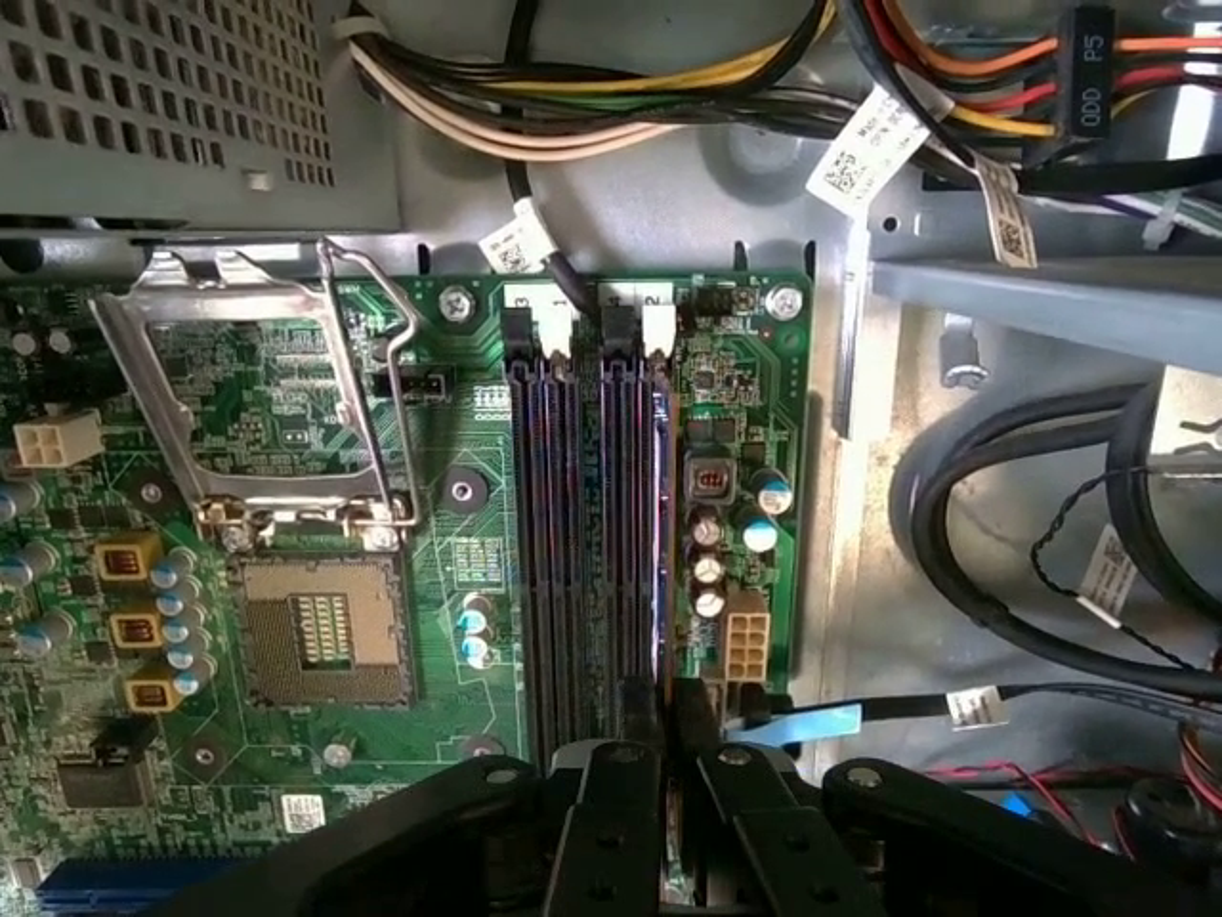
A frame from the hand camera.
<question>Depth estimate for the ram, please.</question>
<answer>167 millimetres</answer>
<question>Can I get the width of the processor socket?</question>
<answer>41 millimetres</answer>
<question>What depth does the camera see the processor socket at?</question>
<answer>190 millimetres</answer>
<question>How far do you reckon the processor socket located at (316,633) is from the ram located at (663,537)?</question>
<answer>93 millimetres</answer>
